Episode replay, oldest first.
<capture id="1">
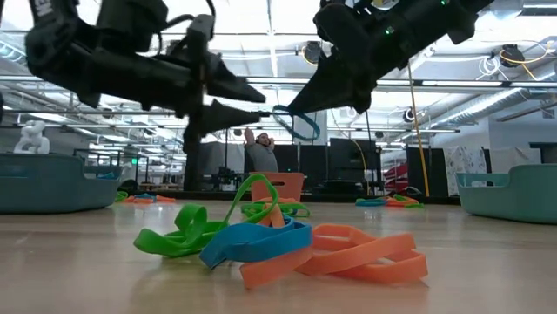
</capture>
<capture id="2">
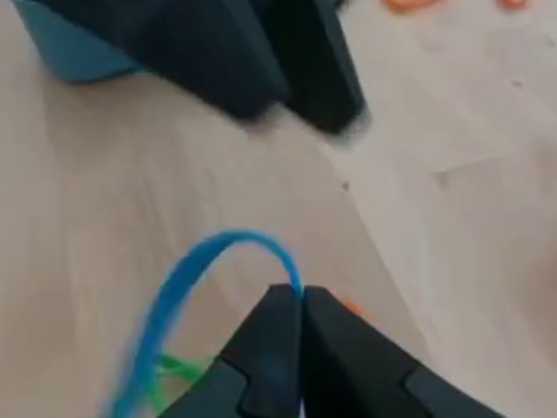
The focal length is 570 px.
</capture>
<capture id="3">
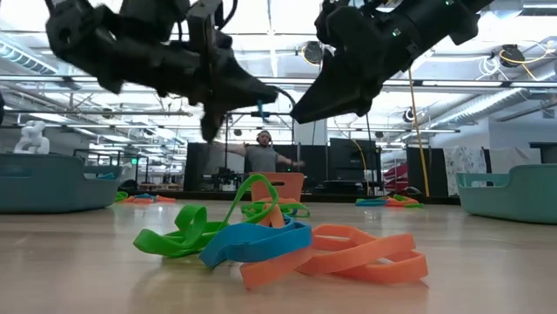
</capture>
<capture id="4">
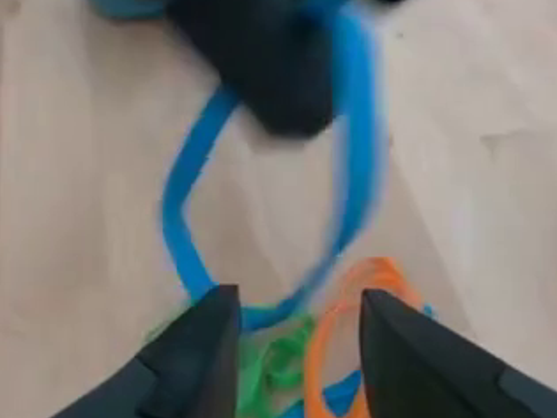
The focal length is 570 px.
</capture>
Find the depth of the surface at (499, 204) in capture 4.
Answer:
Roughly 269 millimetres from the viewpoint.
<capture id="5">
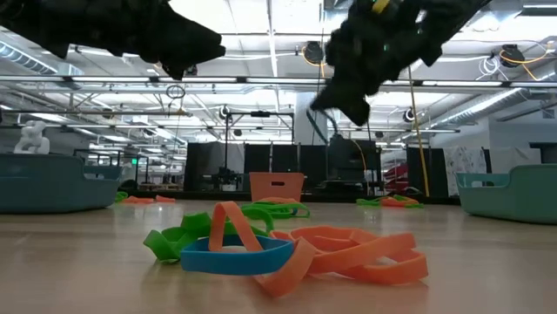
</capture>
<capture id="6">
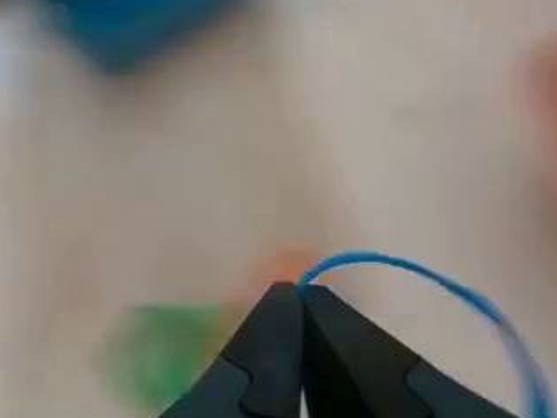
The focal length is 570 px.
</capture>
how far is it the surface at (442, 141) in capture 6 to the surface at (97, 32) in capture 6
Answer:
Just about 220 millimetres.
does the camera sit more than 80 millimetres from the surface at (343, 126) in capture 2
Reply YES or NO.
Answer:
YES
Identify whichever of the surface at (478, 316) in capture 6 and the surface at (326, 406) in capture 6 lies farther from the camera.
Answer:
The surface at (478, 316) in capture 6 is more distant.
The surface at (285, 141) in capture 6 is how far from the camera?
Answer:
Depth: 320 millimetres.
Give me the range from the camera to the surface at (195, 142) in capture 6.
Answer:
About 342 millimetres from the camera.
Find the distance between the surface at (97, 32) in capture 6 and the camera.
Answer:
Maybe 354 millimetres.
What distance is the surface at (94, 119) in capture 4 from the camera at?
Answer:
About 285 millimetres from the camera.
